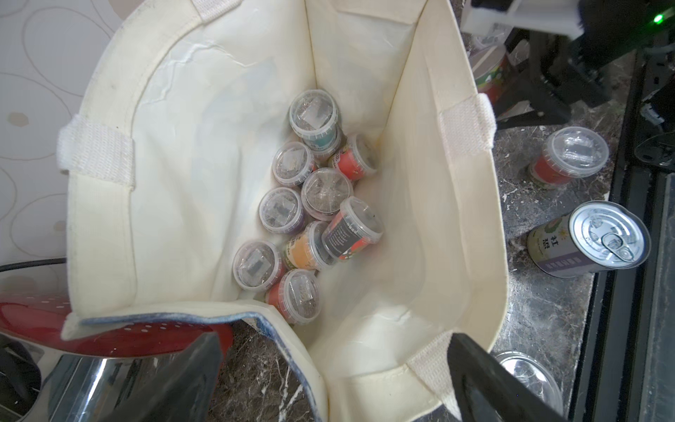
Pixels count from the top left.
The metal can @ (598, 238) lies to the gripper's right.
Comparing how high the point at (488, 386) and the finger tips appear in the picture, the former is lower.
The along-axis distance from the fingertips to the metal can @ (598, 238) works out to 163 mm.
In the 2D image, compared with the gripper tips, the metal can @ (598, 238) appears higher.
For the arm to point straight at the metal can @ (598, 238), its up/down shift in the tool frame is 59 mm down.
